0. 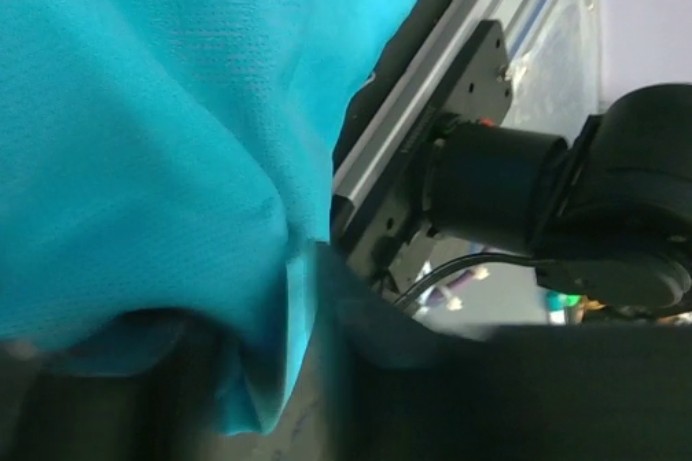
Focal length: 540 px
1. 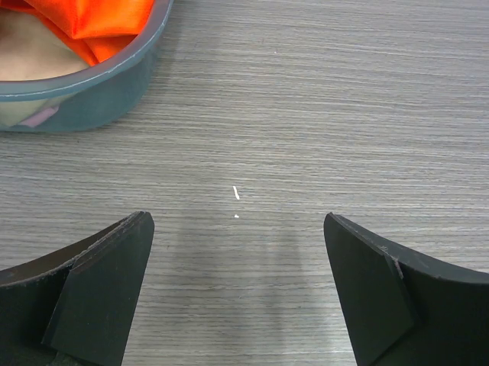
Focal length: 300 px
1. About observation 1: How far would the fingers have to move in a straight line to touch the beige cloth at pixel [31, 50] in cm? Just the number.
18.8
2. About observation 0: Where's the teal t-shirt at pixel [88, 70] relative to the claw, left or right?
left
